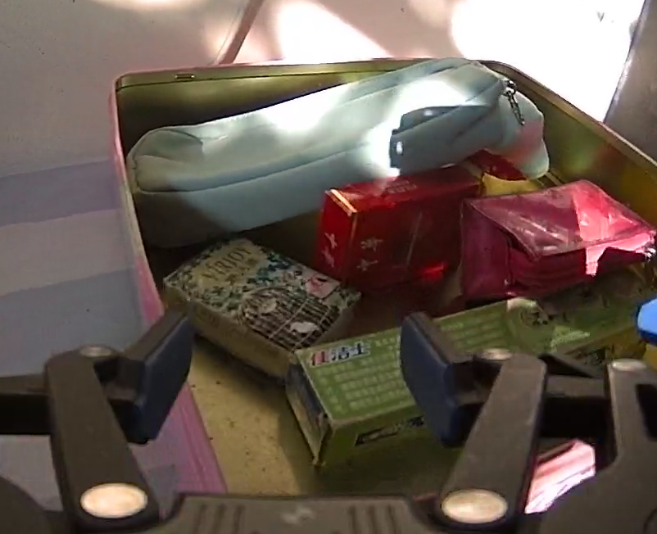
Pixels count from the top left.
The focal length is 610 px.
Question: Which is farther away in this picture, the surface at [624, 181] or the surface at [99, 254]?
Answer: the surface at [624, 181]

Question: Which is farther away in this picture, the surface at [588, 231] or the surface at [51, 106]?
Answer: the surface at [51, 106]

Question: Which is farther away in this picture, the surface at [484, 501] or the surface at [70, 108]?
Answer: the surface at [70, 108]

